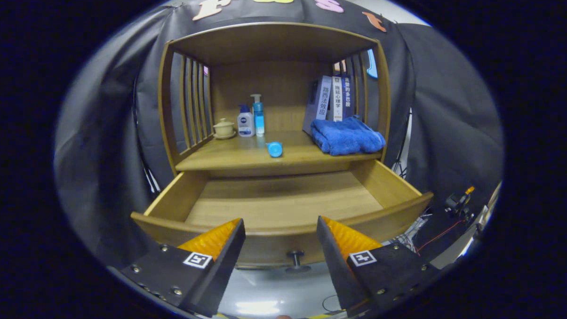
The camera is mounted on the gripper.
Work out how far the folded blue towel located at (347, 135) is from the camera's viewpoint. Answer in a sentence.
From the viewpoint of this photo, the folded blue towel located at (347, 135) is 347 mm away.
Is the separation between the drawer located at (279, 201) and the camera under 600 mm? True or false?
true
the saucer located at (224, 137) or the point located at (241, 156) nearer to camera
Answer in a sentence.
Between the saucer located at (224, 137) and the point located at (241, 156), the one more in the foreground is the point located at (241, 156).
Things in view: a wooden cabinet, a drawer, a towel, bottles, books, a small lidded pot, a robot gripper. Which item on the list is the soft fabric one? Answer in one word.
Towel
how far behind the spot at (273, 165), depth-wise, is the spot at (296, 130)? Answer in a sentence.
The difference in camera distance, the spot at (296, 130) minus the spot at (273, 165), is 353 mm.
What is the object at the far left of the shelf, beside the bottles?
It is a small cream-colored pot with a lid.
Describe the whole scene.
A wooden cabinet with slatted sides stands in front of dark fabric, with its drawer pulled open and empty. On the shelf above are a small lidded pot, two bottles, a small bright blue object, a blue towel and some upright books. Two dark gripper fingers with orange parts reach in from the bottom of the view.
